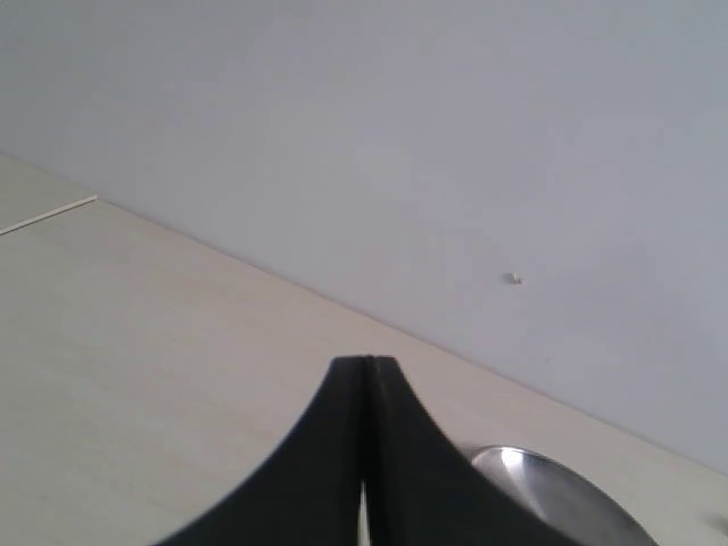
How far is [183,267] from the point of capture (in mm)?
648

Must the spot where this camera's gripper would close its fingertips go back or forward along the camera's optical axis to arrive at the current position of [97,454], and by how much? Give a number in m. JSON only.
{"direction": "forward", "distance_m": 0.251}

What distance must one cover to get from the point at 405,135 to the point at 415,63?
7.9cm

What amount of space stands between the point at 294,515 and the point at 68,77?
28.48 inches

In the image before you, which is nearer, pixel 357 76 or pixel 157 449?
pixel 157 449

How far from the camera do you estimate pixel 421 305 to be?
0.718 meters

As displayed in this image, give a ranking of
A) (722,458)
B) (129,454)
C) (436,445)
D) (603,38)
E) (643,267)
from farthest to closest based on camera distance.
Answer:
1. (722,458)
2. (643,267)
3. (603,38)
4. (129,454)
5. (436,445)

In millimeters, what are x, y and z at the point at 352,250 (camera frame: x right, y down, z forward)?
(-12, 4, 702)

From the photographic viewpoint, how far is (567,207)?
2.145 feet

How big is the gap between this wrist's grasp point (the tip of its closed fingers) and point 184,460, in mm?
324

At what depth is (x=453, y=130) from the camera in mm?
636

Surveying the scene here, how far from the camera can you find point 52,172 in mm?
709

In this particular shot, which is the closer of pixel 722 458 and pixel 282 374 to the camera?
pixel 282 374

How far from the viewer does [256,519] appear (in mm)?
62

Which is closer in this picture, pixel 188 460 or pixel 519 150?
pixel 188 460

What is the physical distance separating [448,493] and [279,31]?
619 mm

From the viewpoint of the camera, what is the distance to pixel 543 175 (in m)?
0.644

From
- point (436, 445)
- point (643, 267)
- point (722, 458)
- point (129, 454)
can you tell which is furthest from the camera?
point (722, 458)

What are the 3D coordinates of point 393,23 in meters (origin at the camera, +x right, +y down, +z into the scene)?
(0.033, -0.240, 0.603)

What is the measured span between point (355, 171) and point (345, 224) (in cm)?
6.9

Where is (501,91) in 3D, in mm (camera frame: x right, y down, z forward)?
(152, -171, 615)

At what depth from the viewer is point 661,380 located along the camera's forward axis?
71.9 cm

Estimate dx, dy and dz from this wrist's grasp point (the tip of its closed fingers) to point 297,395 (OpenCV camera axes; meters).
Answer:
(-0.061, 0.103, 0.394)

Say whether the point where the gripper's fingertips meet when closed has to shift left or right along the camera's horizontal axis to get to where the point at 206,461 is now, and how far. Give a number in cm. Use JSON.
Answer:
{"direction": "left", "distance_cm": 11.2}

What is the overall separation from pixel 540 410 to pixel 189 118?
1.813 feet

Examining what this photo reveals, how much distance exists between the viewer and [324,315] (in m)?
0.686

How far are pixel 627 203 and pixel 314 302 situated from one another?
38.8cm
